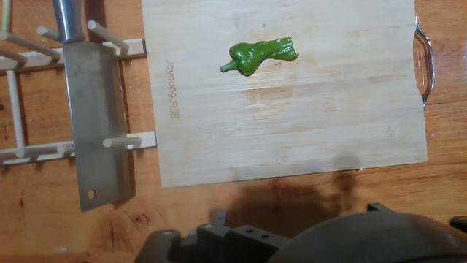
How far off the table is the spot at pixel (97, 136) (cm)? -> ~6.6 centimeters
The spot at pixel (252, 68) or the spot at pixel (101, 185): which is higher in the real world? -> the spot at pixel (101, 185)
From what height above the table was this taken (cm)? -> ~42.3 centimeters
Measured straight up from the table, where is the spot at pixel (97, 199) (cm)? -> ~7.7 centimeters
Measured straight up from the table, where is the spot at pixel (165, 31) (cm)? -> ~1.5 centimeters
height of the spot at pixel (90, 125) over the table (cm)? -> ~7.5 centimeters
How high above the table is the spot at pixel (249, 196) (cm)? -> ~0.0 centimeters
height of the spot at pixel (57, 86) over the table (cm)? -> ~0.0 centimeters
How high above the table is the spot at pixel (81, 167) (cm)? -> ~9.3 centimeters
